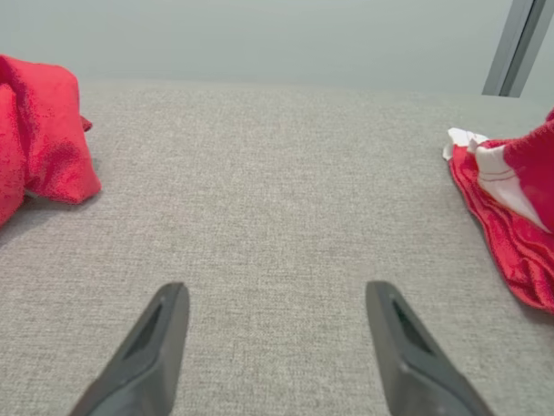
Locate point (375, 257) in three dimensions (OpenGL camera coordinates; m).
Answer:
(0.045, -0.023, -0.207)

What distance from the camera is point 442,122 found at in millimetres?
332

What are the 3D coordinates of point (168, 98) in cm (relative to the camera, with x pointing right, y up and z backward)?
(-8.5, 8.5, -35.5)

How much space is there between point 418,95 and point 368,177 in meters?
0.167

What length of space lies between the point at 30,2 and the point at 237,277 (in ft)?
1.859

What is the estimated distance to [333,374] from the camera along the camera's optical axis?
16.1 centimetres

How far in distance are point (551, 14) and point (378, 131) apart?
455 millimetres

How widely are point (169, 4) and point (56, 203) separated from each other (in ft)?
1.420

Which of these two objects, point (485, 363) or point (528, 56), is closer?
point (485, 363)

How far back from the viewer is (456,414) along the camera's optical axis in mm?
65

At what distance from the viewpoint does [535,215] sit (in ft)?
0.685

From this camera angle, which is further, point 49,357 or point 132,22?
point 132,22

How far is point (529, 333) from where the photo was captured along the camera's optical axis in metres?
0.176

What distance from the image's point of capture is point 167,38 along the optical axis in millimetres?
610

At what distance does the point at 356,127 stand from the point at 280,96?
0.079 m

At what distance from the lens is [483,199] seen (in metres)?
0.228

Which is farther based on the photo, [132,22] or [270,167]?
[132,22]

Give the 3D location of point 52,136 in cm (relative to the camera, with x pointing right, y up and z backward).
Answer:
(-10.5, 3.3, -21.2)

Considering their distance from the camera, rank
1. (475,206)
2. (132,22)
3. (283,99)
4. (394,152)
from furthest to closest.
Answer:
(132,22) → (283,99) → (394,152) → (475,206)

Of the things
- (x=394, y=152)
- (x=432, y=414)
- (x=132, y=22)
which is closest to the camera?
(x=432, y=414)

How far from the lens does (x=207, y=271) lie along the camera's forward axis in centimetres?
19.8

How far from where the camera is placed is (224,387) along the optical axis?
0.157 m

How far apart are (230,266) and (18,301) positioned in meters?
0.089
